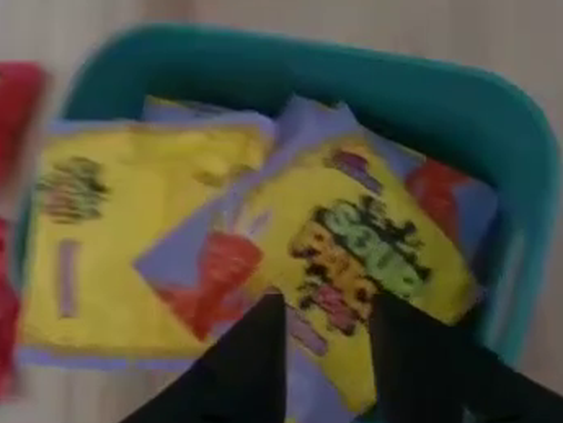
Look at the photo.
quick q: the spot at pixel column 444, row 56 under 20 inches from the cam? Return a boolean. True
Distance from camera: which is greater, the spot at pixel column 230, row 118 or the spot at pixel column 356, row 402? The spot at pixel column 230, row 118
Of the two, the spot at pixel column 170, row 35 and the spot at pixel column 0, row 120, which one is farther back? The spot at pixel column 0, row 120
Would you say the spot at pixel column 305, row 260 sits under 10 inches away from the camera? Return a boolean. True
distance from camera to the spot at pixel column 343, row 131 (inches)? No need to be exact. Roughly 6 inches
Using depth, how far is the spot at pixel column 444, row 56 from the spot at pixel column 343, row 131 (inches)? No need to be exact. Roughly 3 inches
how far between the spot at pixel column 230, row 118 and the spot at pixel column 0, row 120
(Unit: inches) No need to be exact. Roughly 6 inches
